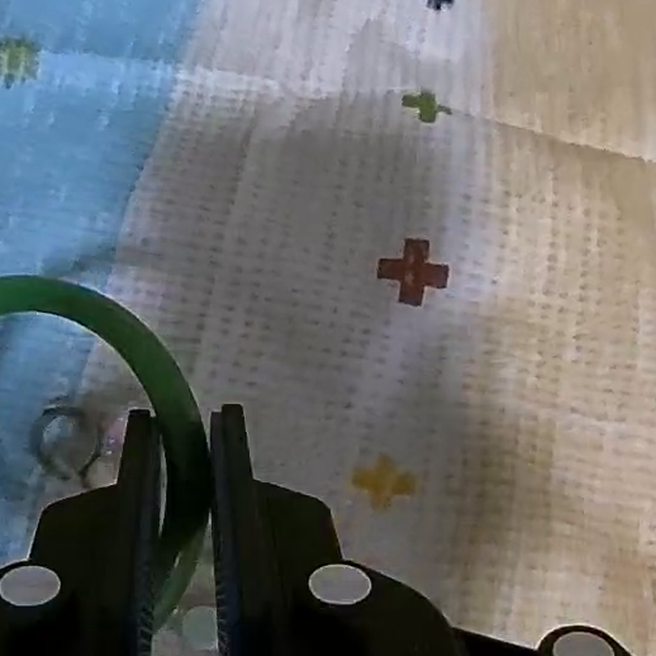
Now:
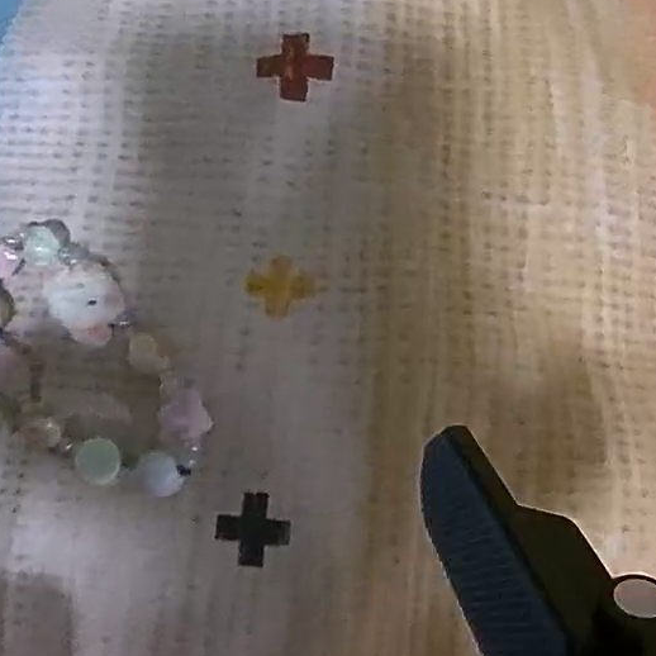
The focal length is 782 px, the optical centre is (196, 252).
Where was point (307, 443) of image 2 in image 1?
hidden
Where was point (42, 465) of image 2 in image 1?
hidden
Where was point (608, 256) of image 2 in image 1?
out of view
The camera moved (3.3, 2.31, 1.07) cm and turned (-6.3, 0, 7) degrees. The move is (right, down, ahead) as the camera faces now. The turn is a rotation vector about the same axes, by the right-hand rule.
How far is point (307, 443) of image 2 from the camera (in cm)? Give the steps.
Match in image 1: hidden, so can't triangulate
Estimated depth: about 16.5 cm
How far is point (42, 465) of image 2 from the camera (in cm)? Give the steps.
Match in image 1: hidden, so can't triangulate
Estimated depth: about 17.3 cm
